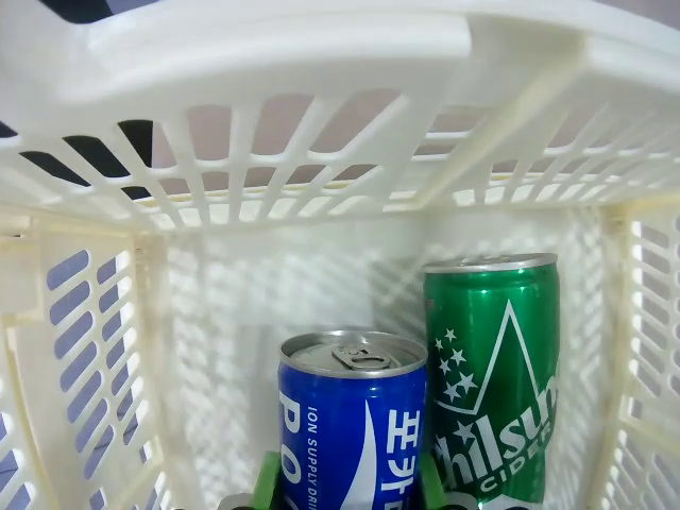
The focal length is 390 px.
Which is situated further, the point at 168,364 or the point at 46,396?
the point at 168,364

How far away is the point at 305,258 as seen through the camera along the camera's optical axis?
0.158 meters

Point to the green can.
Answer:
[491,374]

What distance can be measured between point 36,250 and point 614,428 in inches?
10.96

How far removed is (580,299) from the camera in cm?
16.1

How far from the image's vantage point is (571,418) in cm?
17.9

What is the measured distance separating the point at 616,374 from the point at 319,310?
0.545ft

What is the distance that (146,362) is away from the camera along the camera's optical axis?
0.507 ft

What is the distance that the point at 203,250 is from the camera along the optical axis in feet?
0.518

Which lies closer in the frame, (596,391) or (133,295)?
(133,295)

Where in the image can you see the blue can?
[351,424]

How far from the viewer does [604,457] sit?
17.2 centimetres

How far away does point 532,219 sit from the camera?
0.151 m

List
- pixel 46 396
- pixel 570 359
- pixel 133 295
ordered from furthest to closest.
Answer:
pixel 570 359 > pixel 133 295 > pixel 46 396

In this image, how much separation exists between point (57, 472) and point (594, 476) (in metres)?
0.274

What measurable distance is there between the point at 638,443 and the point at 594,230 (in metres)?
0.118

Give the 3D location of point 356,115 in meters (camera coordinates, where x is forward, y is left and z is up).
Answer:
(0.141, -0.007, 0.056)

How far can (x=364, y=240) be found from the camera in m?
0.154

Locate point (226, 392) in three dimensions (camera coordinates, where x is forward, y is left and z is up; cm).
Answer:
(17.2, 5.3, -6.3)
